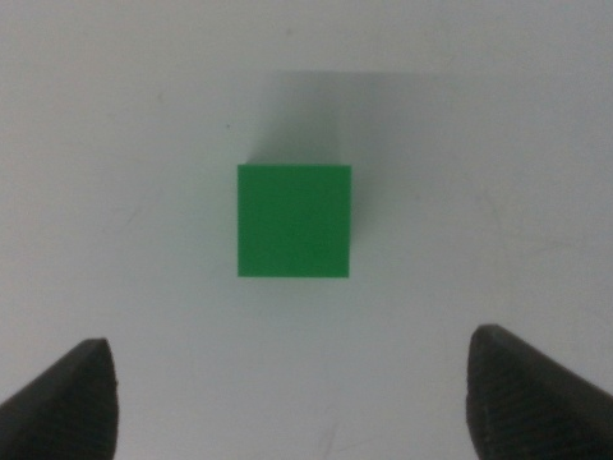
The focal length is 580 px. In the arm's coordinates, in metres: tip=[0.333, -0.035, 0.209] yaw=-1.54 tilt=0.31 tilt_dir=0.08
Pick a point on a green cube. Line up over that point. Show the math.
Green cube: pixel (295, 220)
Spot straight below the gripper: (297, 276)
Offset right in the image ≈ 0.001 m
Offset up in the image ≈ 0.024 m
Image right, in the arm's axes = (cos(yaw), sin(yaw)) = (cos(-1.54), sin(-1.54)) = (0.031, -1.000)
Image up, in the arm's axes = (-sin(yaw), cos(yaw)) = (1.000, 0.031)
Move = offset right * image right + offset up * image up = 0.001 * (0.031, -1.000) + 0.024 * (1.000, 0.031) = (0.024, 0.000) m
Target = tip + move = (0.333, -0.035) + (0.024, 0.000) = (0.357, -0.035) m
Distance to move = sqrt(0.024^2 + 0.000^2) = 0.024 m
Already lined up (within 0.02 m)? 0.024 >= 0.02, so no
